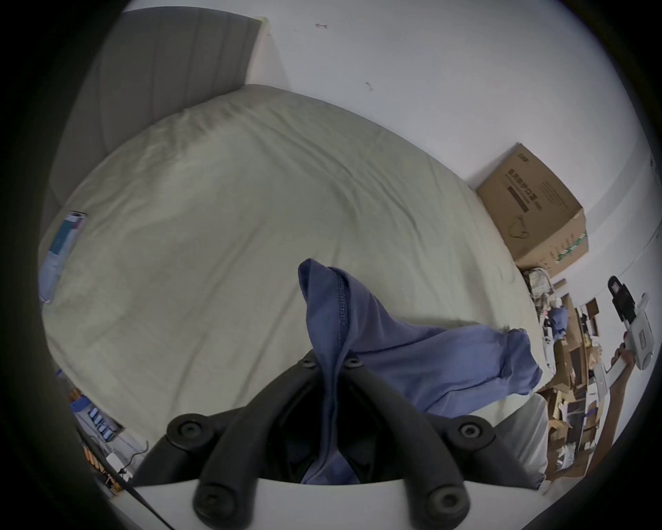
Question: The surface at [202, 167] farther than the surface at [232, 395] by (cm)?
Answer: 11.7 cm

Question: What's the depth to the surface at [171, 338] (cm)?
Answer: 14.1 cm

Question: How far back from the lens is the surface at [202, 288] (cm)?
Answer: 18.0 cm

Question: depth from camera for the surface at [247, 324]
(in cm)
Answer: 18.2 cm

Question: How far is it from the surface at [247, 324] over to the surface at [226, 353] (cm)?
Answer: 3.8 cm

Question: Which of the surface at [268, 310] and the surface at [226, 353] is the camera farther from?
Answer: The surface at [268, 310]

